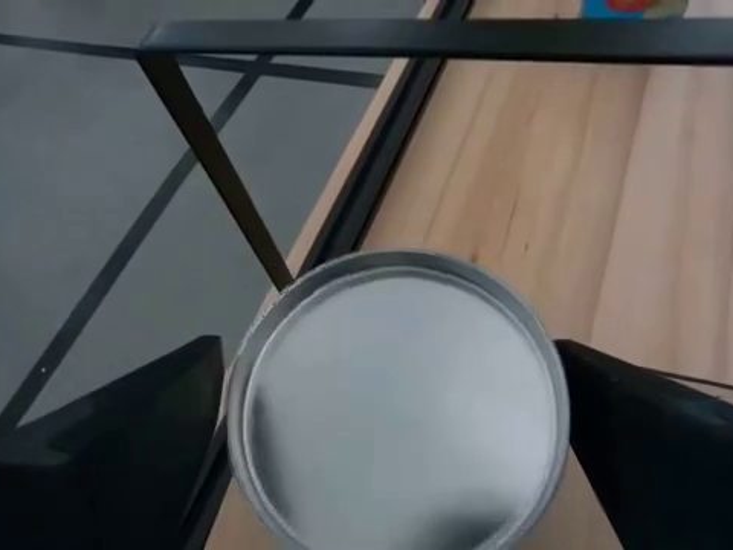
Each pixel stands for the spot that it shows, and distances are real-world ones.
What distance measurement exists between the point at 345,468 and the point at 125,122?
6.899 ft

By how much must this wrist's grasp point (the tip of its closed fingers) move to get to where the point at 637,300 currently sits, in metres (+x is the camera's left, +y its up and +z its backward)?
(-0.127, 0.008, -0.137)

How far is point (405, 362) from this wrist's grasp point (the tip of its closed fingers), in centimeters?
1.7

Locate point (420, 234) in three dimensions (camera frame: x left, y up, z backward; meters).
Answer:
(-0.031, 0.023, -0.289)

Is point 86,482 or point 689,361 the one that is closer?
point 86,482

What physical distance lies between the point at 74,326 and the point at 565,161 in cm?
146.9

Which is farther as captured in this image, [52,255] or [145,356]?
[52,255]

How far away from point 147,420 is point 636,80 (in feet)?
1.175

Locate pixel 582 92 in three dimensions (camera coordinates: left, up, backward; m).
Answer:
(-0.141, 0.119, -0.327)

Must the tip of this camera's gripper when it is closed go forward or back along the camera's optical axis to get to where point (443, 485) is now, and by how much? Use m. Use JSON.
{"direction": "back", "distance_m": 0.026}

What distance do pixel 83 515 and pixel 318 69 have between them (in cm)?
194.3

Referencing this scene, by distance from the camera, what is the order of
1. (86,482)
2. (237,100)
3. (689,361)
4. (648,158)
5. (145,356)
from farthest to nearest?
(237,100) > (145,356) > (648,158) > (689,361) > (86,482)

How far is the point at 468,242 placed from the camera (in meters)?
0.281

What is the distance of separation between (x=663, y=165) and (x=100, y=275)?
5.070 ft

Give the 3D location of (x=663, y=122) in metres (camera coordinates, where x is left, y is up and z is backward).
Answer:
(-0.179, 0.092, -0.302)

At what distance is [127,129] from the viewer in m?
1.847

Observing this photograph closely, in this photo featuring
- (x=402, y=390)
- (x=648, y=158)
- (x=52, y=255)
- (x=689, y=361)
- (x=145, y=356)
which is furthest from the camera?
(x=52, y=255)

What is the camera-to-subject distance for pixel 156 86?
0.414 feet

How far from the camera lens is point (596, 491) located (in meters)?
0.091

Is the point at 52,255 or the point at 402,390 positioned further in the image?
the point at 52,255

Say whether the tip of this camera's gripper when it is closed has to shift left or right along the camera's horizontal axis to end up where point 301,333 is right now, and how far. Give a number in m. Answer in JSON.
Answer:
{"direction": "left", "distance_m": 0.020}

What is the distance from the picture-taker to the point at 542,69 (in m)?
0.345

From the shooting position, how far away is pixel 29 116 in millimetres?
2007

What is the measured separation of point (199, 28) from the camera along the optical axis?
0.382 feet

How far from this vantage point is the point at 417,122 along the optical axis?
0.339 meters

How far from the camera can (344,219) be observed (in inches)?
11.23

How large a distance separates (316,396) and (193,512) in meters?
0.164
